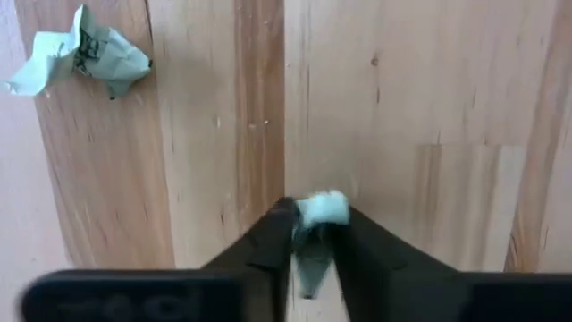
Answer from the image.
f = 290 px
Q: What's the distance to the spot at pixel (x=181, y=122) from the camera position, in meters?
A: 0.102 meters
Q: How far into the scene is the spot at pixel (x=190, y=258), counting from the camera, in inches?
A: 4.5 inches
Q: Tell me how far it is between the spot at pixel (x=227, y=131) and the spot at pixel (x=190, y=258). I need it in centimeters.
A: 5.2 centimeters
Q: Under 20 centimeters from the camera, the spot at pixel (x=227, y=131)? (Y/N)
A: Y
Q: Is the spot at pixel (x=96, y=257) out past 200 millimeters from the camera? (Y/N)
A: N
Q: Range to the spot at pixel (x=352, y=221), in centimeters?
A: 8.4 centimeters
